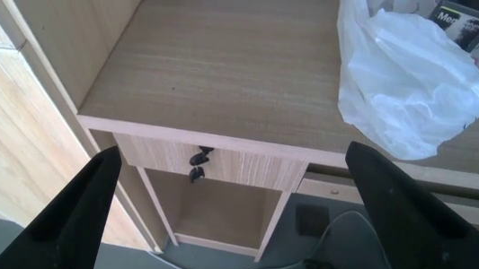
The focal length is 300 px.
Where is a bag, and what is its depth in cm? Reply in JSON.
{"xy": [415, 91], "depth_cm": 27.4}
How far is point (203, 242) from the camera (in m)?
0.89
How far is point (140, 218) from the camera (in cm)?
68.4
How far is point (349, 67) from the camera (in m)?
0.33
